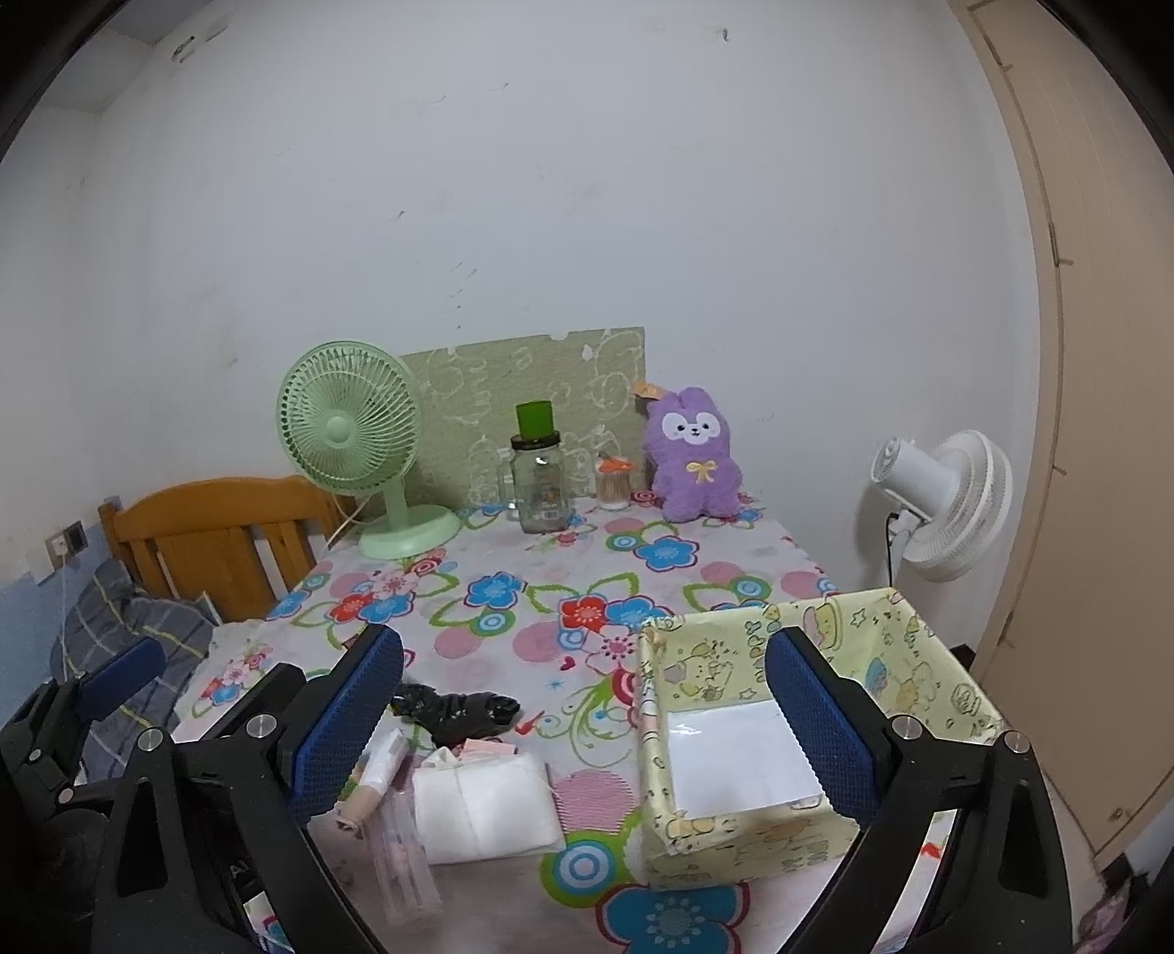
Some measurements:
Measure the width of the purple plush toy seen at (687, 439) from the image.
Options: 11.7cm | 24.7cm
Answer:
11.7cm
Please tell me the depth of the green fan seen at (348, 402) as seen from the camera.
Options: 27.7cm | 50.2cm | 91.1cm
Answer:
50.2cm
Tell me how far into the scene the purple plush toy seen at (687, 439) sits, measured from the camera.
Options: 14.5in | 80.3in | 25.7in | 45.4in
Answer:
25.7in
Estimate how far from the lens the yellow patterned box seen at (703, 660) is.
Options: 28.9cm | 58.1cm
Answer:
28.9cm
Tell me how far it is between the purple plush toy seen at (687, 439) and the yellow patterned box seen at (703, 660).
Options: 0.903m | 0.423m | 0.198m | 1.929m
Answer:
0.423m
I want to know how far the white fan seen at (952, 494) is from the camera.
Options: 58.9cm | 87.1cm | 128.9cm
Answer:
58.9cm
